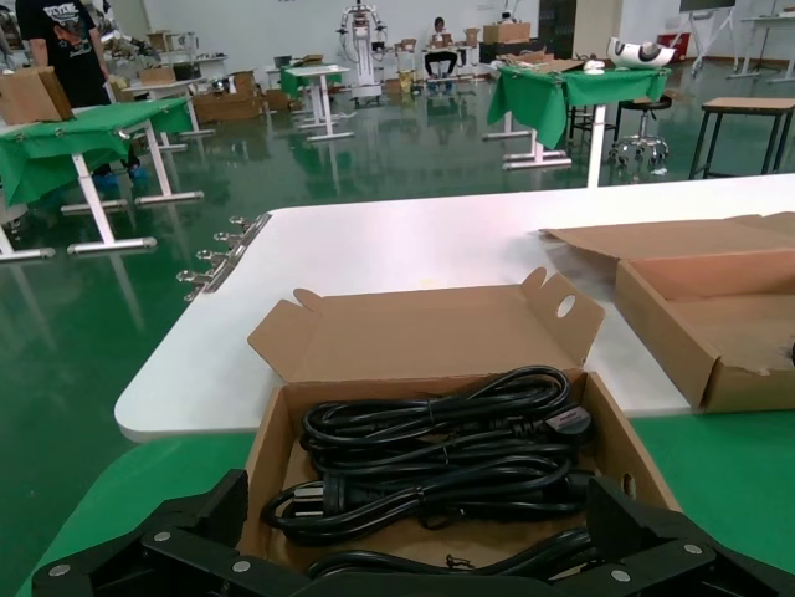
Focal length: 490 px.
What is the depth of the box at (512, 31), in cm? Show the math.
Real span ≈ 46.6 cm
Endpoints: (483, 33), (529, 31)
Span in pixels = √((529 − 483)² + (33 − 31)²) = 46 px
Depth = focal length × real span ÷ span in pixels = 490 × 46.6 ÷ 46 = 496.4 cm
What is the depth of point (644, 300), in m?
0.47
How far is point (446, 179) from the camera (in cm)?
371.2
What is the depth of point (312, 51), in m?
6.38
